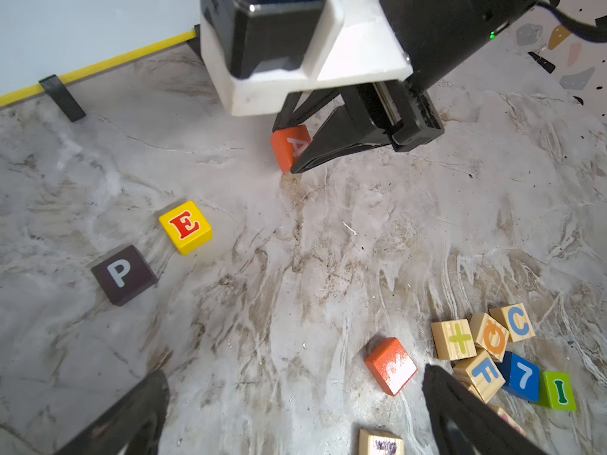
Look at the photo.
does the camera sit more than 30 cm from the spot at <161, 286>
nope
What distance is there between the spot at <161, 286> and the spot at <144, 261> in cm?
2.2
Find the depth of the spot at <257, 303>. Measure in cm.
20.7
